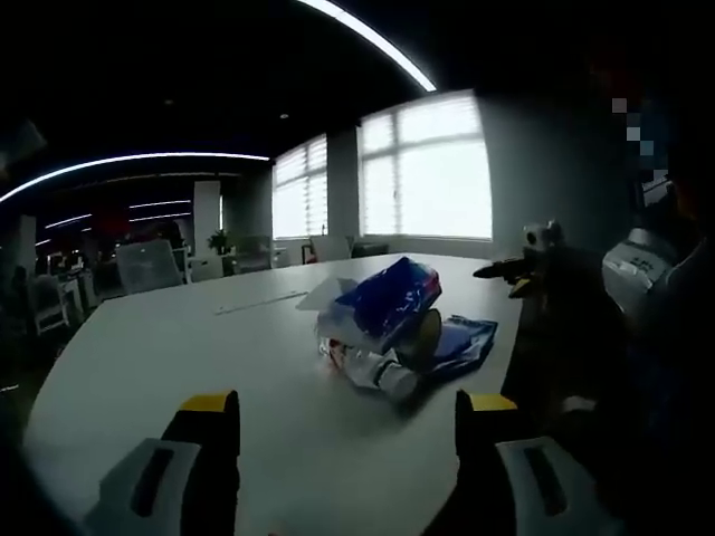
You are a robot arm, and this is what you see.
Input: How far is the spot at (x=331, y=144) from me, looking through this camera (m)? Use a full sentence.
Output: From where the picture was taken, the spot at (x=331, y=144) is about 3.495 metres away.
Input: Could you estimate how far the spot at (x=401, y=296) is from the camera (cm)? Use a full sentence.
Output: Along the camera's viewing axis, the spot at (x=401, y=296) is 26.4 centimetres out.
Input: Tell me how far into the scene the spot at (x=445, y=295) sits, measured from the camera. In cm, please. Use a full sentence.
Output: From the viewpoint of this photo, the spot at (x=445, y=295) is 65.8 centimetres away.
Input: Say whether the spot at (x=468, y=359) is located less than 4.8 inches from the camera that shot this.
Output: nope
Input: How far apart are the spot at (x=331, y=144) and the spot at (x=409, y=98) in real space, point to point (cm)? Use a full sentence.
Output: The actual distance between the spot at (x=331, y=144) and the spot at (x=409, y=98) is close to 158.5 centimetres.
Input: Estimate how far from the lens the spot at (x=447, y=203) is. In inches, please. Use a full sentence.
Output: The spot at (x=447, y=203) lies at roughly 96.2 inches from the camera.
